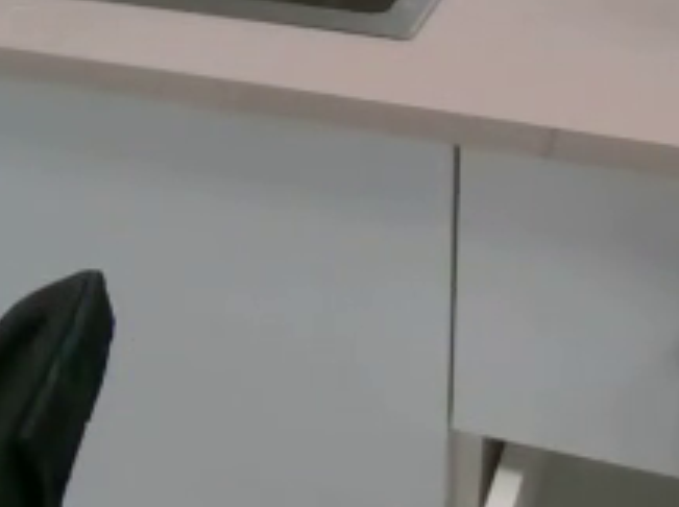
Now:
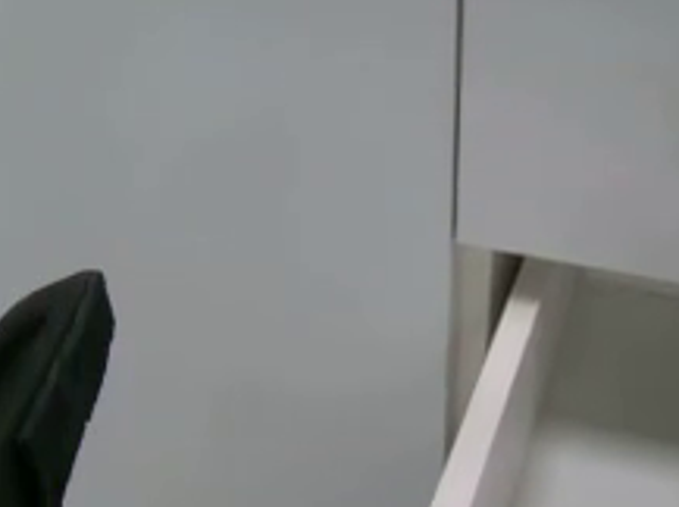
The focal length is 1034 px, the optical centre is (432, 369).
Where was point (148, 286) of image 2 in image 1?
[184, 445]
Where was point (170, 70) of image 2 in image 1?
[209, 290]
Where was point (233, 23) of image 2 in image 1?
[264, 261]
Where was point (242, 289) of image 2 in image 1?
[266, 453]
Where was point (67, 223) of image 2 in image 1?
[114, 393]
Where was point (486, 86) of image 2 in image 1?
[477, 320]
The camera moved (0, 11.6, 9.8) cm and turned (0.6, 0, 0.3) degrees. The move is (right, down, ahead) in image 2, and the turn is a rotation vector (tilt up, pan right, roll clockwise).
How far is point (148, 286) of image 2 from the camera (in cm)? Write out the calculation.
Same point in image 1: (184, 445)
Lens distortion: small
With the camera's turn undone = (184, 445) rotated by (-0.6, 0, -0.3) degrees = (184, 457)
Disparity in y = 457 − 286 = 171 px
Pixels from centre = 457 − 369 = 88 px
Depth = (focal length × move down − pixels from centre × move ahead) / disparity = (1034 × 11.6 − 88 × 9.8) / 171 = (11994.4 − 862.4) / 171 = 11132 / 171 = 65.1 cm
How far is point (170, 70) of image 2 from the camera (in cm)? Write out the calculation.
Same point in image 1: (209, 290)
Lens distortion: small
With the camera's turn undone = (209, 290) rotated by (-0.6, 0, -0.3) degrees = (209, 302)
Disparity in y = 302 − 70 = 232 px
Pixels from centre = 302 − 369 = -67 px
Depth = (focal length × move down − pixels from centre × move ahead) / disparity = (1034 × 11.6 − (-67) × 9.8) / 232 = (11994.4 − (-656.6)) / 232 = 12651 / 232 = 54.5 cm
